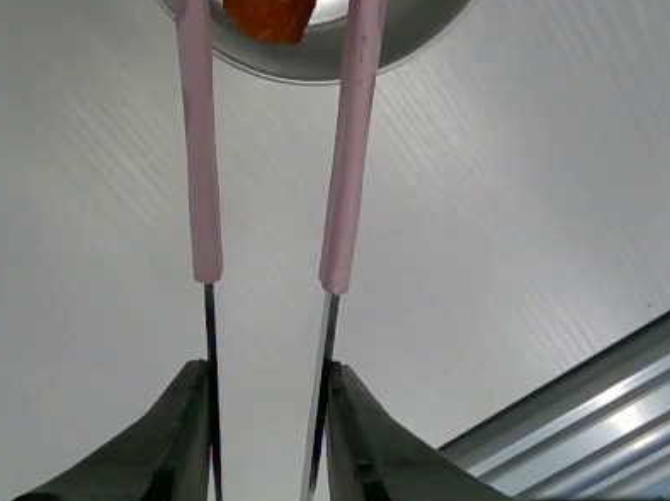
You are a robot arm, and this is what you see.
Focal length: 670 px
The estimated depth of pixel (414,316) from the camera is 33.2 centimetres.
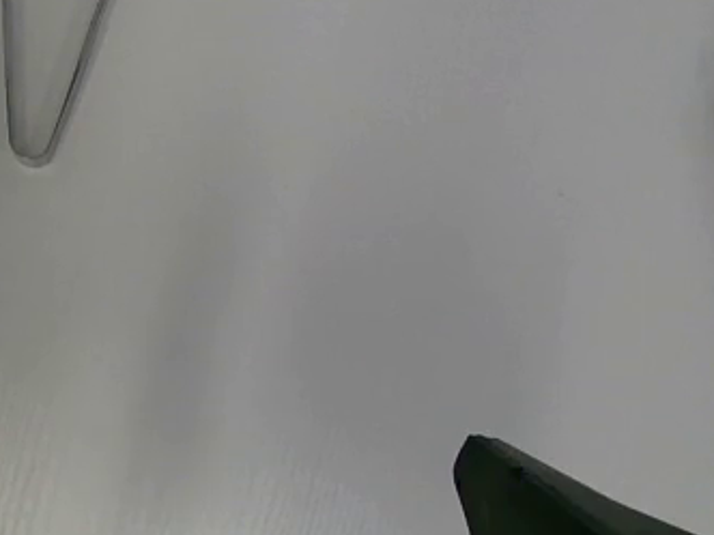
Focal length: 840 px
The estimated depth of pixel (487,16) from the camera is 38.7 centimetres.
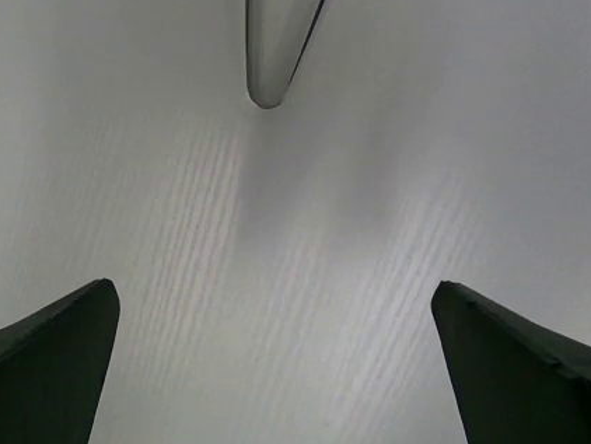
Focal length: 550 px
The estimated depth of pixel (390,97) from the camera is 23.5 centimetres.
